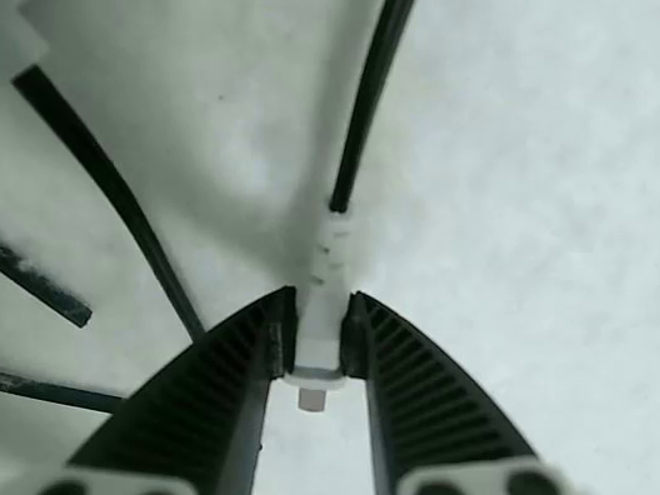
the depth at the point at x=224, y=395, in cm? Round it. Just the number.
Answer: 10
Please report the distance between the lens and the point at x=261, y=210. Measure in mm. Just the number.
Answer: 119
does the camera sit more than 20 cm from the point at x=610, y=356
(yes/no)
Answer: no
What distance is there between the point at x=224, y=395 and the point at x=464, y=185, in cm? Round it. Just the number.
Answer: 6
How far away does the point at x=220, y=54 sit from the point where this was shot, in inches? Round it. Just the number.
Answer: 4
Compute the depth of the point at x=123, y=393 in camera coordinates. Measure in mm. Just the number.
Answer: 174
